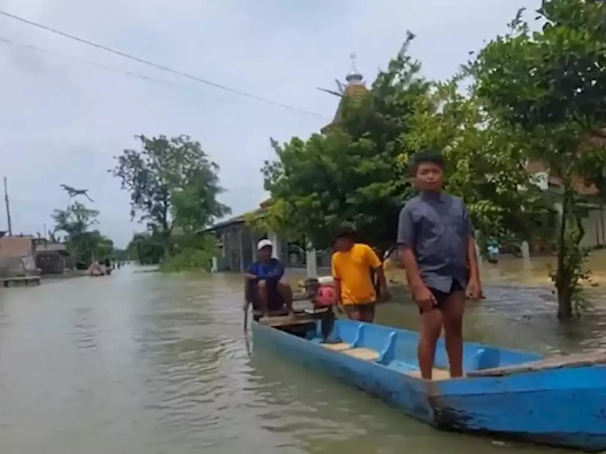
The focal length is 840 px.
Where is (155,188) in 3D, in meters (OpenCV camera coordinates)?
(-12.24, -3.20, 69.31)

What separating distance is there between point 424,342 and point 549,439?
1196 millimetres

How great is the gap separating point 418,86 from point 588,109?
904 centimetres

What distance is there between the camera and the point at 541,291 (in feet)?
65.4

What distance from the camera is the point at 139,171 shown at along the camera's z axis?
7011cm

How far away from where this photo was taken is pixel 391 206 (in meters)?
17.6

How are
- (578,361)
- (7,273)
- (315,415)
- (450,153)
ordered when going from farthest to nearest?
(7,273)
(450,153)
(315,415)
(578,361)

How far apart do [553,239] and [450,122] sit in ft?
9.40

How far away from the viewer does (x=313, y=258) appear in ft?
94.2

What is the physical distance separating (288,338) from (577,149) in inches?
165

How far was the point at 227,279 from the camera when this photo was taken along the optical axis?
37.2 meters

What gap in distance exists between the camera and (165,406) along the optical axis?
28.0 feet

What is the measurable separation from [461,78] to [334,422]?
8711 mm

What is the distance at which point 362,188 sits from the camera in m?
17.4

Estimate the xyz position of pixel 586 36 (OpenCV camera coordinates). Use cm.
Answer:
(316, -212, 937)

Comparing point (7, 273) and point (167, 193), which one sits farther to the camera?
point (167, 193)

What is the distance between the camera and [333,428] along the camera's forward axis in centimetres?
728

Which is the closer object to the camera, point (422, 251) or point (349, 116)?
point (422, 251)

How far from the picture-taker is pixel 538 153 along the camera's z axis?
1063cm

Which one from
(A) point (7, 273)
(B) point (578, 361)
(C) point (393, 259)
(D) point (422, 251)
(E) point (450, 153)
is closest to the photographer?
(B) point (578, 361)

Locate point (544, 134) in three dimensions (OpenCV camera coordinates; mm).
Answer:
(2909, -1117, 10133)

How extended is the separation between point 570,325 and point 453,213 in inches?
294

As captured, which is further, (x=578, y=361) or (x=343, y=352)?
(x=343, y=352)
